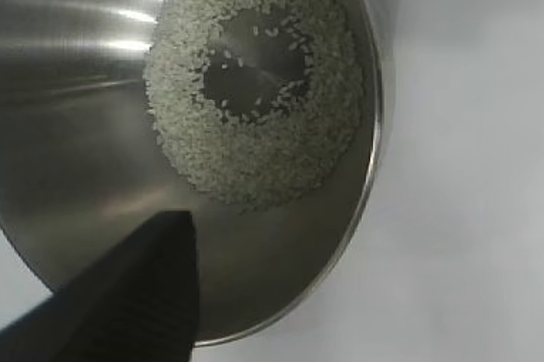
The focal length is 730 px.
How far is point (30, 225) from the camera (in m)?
0.321
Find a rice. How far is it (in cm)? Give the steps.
Pixel: (261, 157)
Opposite edges: (150, 102), (354, 55)
Apparent size = √((354 - 150)² + (102 - 55)²) = 209 px
Real size ≈ 11.1 cm
Distance from the camera = focal length · real size / apparent size = 730 · 11.1 / 209 = 38.8 cm
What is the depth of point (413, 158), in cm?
35.2
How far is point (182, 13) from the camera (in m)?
0.380
